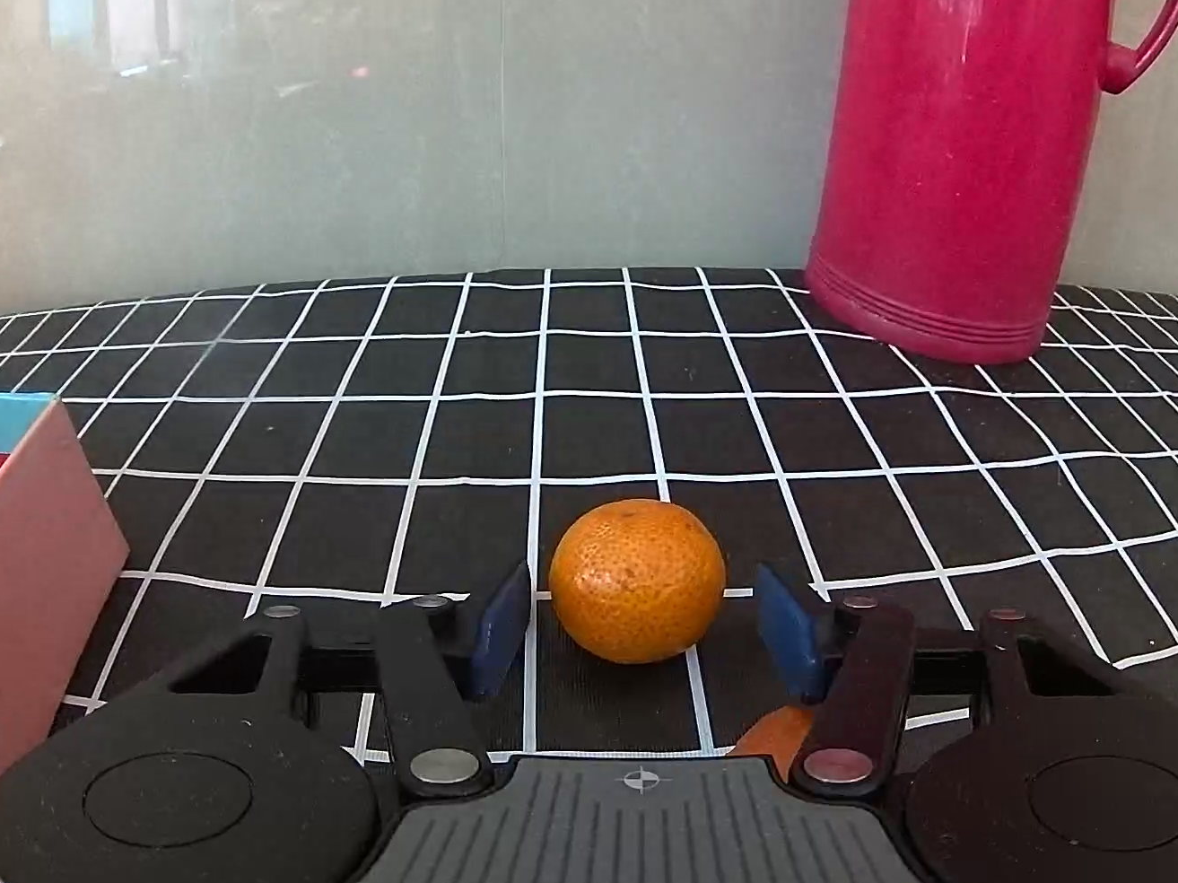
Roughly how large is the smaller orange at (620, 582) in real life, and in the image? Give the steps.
True size ~ 3.8 cm
Endpoints: (550, 589), (725, 573)
Apparent size = sqrt((725 - 550)**2 + (589 - 573)**2) = 176 px
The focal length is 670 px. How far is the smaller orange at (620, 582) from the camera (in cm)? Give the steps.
Depth = focal length * true size / apparent size = 670 * 3.8 / 176 = 14.5 cm
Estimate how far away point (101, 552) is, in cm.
14.4
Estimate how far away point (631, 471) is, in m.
0.213
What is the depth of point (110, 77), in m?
0.266
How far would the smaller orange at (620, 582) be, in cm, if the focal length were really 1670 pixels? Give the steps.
Depth = focal length * true size / apparent size = 1670 * 3.8 / 176 = 36.1 cm
